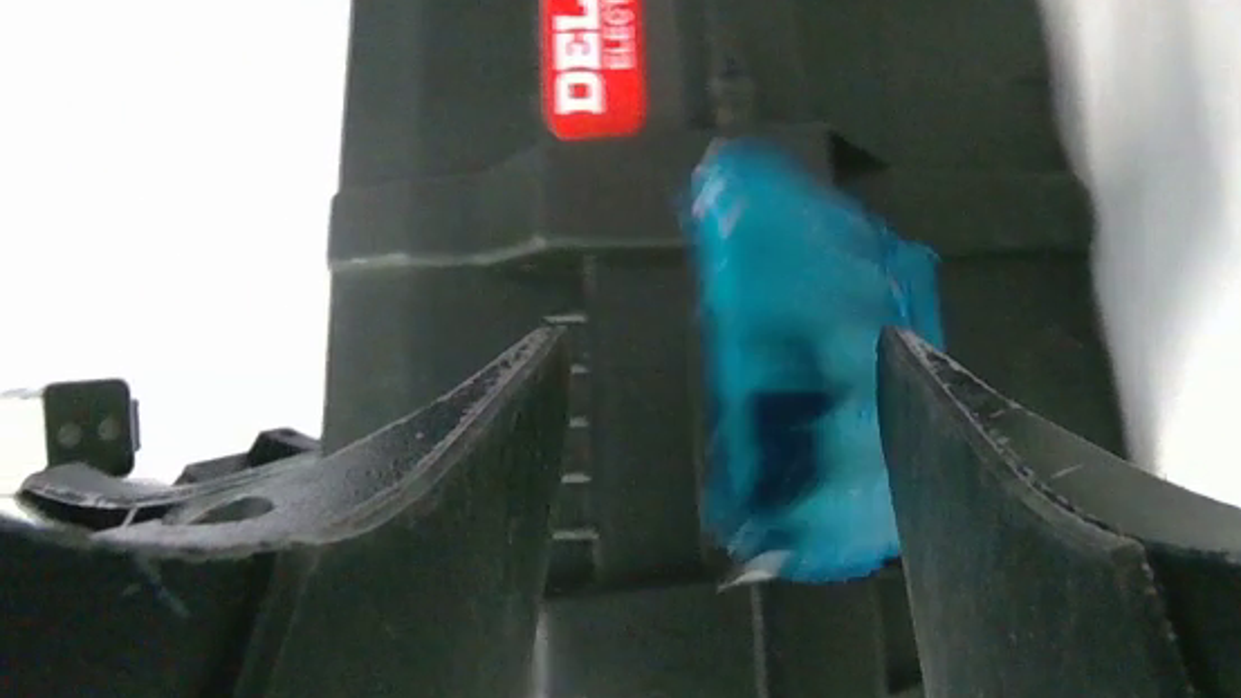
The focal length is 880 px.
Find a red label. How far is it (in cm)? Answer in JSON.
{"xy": [595, 81], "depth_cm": 23.2}
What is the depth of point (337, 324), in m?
0.218
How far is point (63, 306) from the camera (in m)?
0.672
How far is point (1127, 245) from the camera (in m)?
0.238
